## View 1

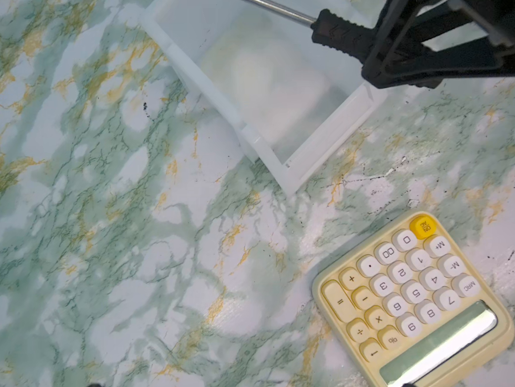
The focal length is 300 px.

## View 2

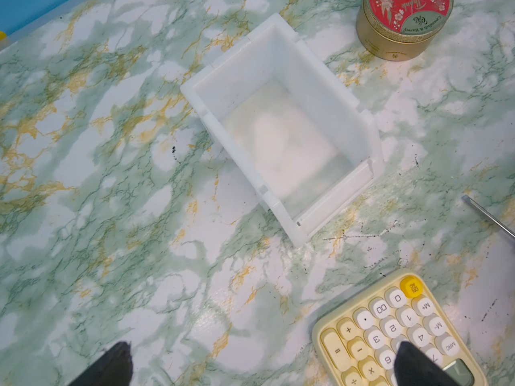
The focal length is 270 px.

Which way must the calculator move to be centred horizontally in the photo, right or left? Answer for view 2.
left
